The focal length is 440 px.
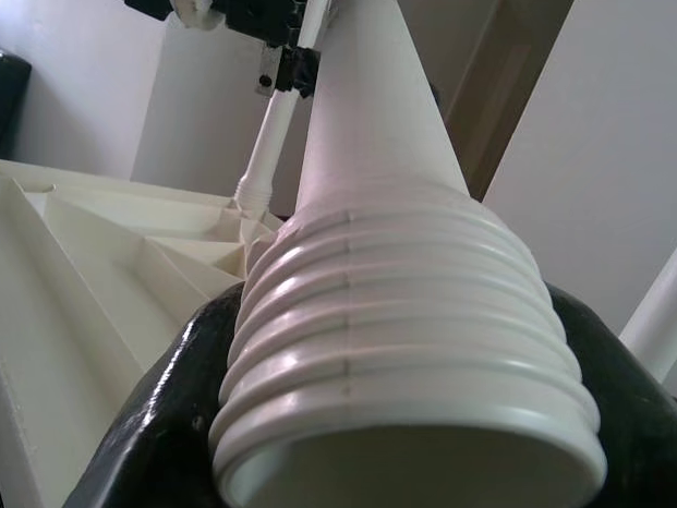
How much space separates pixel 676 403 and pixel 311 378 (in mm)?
53

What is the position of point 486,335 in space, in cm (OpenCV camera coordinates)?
(2.0, 1.1, 5.9)

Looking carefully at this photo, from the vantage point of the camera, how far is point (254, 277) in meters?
0.064

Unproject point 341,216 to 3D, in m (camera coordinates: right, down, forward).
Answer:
(0.000, -0.005, 0.061)

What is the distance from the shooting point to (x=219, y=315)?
0.069m

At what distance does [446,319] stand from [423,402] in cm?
1.2

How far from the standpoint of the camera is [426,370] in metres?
0.056

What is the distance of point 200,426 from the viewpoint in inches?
2.34

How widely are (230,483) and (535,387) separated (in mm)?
42

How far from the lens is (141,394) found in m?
0.062

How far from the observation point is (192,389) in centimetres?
6.1

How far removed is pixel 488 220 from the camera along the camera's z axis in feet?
0.206

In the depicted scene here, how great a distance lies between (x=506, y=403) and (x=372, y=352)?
1.8cm

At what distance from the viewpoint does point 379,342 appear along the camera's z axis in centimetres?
5.8

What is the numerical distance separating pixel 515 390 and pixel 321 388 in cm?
2.5

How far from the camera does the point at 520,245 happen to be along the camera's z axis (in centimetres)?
6.5

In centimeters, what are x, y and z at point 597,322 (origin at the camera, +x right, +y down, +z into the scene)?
(4.1, 1.1, 6.9)
